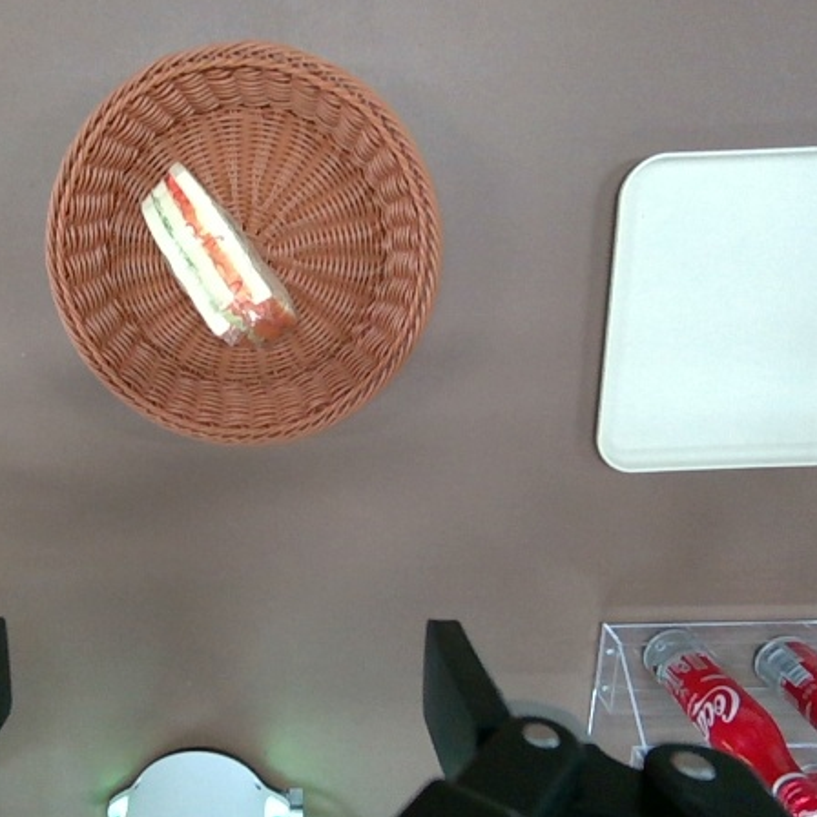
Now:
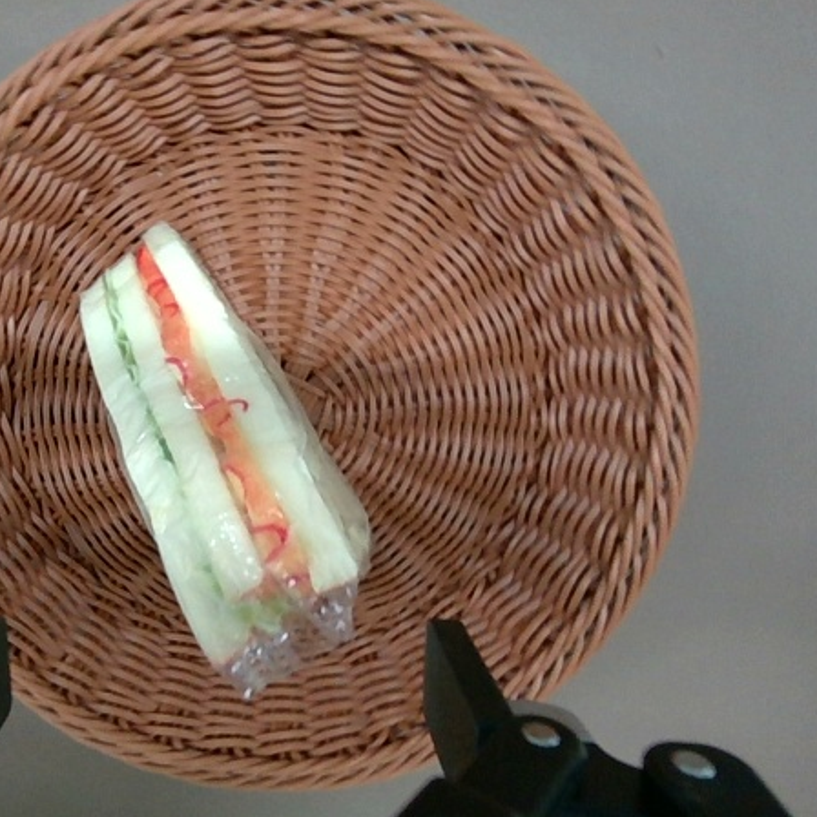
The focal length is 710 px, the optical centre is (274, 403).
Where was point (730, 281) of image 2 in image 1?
[476, 162]
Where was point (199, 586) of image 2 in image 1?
[209, 309]
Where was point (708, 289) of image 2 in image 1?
[465, 167]
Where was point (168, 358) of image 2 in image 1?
[187, 223]
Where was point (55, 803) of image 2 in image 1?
[152, 489]
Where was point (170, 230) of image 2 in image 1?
[181, 166]
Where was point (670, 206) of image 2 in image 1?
[438, 125]
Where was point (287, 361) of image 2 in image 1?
[246, 226]
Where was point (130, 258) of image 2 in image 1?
[163, 182]
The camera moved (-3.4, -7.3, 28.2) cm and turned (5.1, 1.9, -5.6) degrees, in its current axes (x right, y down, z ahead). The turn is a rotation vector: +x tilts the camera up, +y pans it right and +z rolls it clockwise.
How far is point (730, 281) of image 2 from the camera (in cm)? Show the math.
Same point in image 1: (476, 162)
Lens distortion: small
Corrected for the turn = (476, 162) rotated by (-5.1, -1.9, 5.6) degrees = (465, 251)
Disparity in x = 465 − 730 = -265 px
Pixels from centre = 465 − 274 = 191 px
Depth = (focal length × move right − pixels from centre × move ahead) / disparity = (710 × (-3.4) − 191 × 28.2) / (-265) = (-2414 − 5386.2) / (-265) = -7800.2 / (-265) = 29.4 cm
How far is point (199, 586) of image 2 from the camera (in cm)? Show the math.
Same point in image 1: (209, 309)
Lens distortion: small
Corrected for the turn = (209, 309) rotated by (-5.1, -1.9, 5.6) degrees = (192, 365)
Disparity in y = 365 − 586 = -221 px
Pixels from centre = 365 − 403 = -38 px
Depth = (focal length × move down − pixels from centre × move ahead) / disparity = (710 × (-7.3) − (-38) × 28.2) / (-221) = (-5183 − (-1071.6)) / (-221) = -4111.4 / (-221) = 18.6 cm
